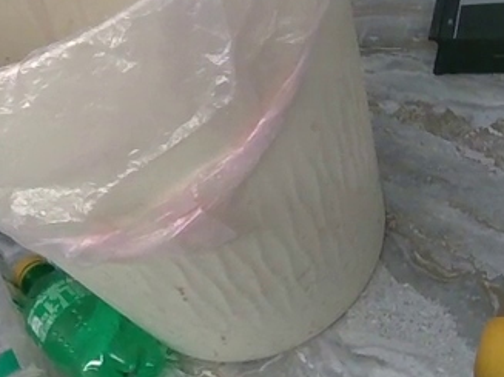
**Which direction in the image should the green bottle move to be in line with the gripper? Say right or left.**
Right

**Should the gripper go down or up in the frame to narrow its gap to the green bottle?**
Down

**Would going 52 cm forward leave the gripper's fingertips short of the green bottle?**
No

